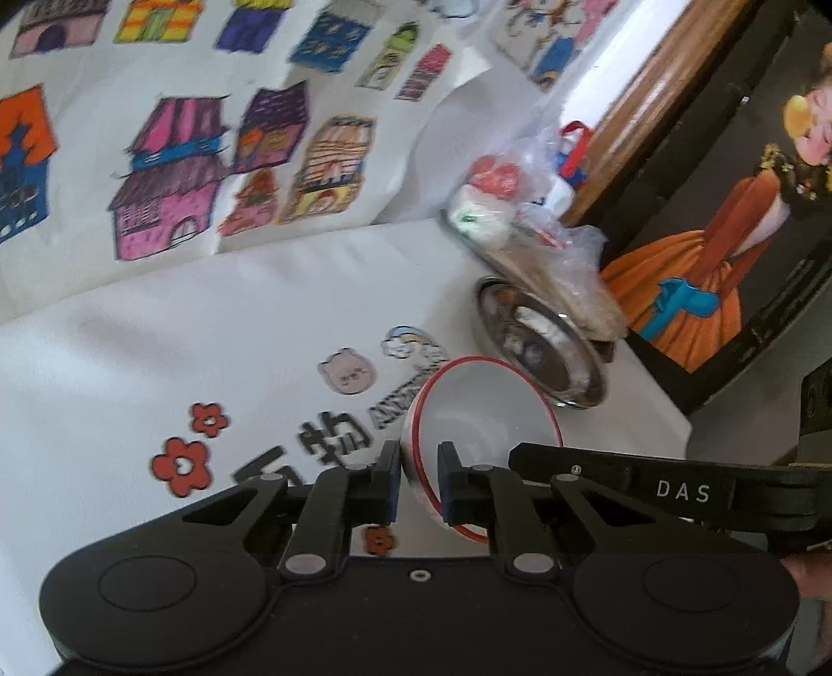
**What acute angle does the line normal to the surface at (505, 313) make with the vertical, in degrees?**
around 27 degrees

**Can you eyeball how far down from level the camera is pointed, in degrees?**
around 36 degrees

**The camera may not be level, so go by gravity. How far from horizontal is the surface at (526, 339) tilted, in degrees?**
around 8 degrees

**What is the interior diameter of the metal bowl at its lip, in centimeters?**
around 14.5cm

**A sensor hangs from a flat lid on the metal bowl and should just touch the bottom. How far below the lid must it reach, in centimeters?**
around 2.4cm

